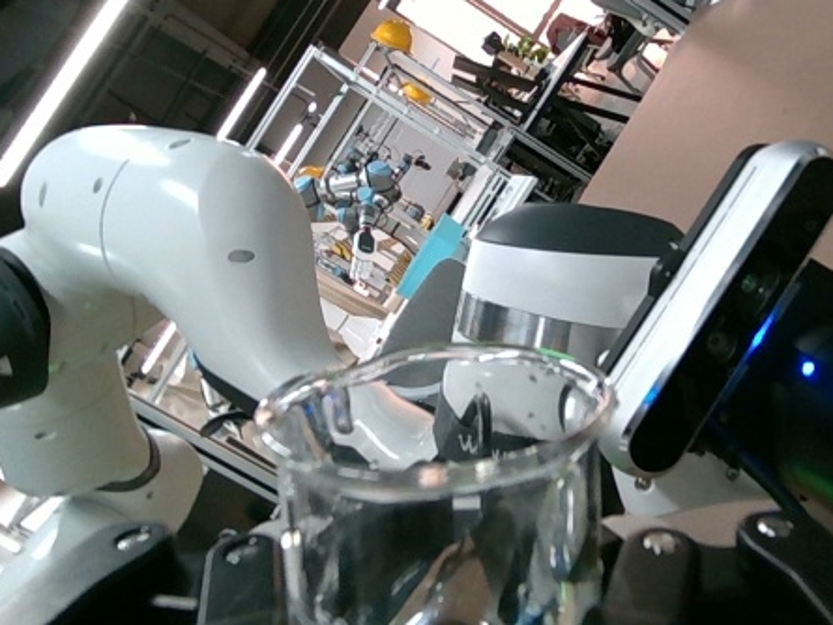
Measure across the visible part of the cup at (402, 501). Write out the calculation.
Real span ≈ 4.7 cm
Edge pixels: (279, 501), (598, 501)
Span in the image = 598 - 279 = 319 px
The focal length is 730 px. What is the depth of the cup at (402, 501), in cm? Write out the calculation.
Depth = focal length × real span / span in the image = 730 × 4.7 / 319 = 10.8 cm
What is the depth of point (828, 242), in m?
0.519
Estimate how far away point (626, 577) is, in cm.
10.1
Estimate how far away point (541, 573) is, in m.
0.101
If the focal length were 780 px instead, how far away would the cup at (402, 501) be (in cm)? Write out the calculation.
Depth = focal length × real span / span in the image = 780 × 4.7 / 319 = 11.5 cm
